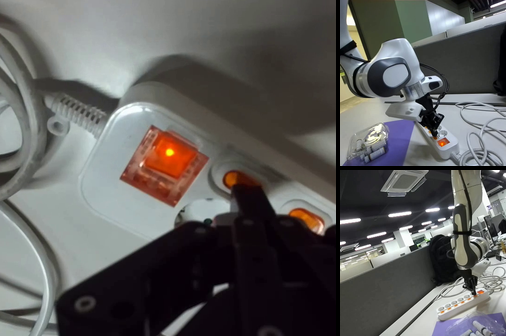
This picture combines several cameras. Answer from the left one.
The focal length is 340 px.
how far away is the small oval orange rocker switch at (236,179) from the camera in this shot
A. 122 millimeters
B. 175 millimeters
B
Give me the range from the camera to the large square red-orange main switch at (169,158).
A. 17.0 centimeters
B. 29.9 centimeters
A
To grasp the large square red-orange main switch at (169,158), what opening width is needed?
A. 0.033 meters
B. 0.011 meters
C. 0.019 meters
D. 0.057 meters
A
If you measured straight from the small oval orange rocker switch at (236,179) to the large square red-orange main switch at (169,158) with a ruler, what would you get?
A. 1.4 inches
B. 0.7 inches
A
